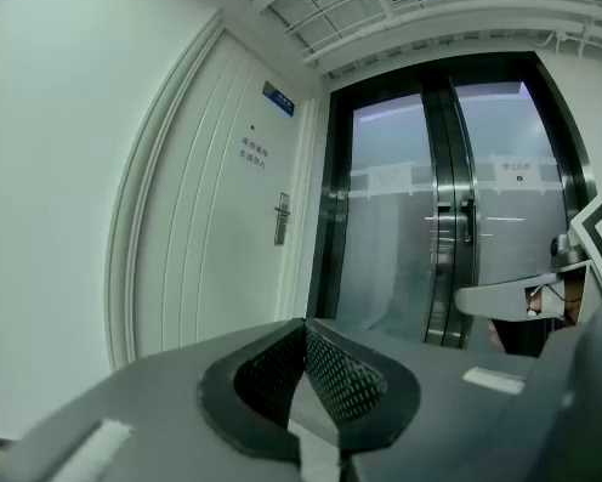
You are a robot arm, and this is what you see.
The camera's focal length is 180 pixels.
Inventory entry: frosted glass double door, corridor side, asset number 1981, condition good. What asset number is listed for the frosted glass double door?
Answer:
1981
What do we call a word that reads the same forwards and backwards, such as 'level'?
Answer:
A word that reads the same in both directions is called a palindrome.
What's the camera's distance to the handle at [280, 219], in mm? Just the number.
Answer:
1129
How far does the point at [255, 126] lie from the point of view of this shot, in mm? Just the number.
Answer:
925
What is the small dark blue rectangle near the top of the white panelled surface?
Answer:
A door sign
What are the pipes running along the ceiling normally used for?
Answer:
Carrying water, air or cables
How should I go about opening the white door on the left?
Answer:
Grip its metal lever, press it down gently, and don't force it if it's locked.
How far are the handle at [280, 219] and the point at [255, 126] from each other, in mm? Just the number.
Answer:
573
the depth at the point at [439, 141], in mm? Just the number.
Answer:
940
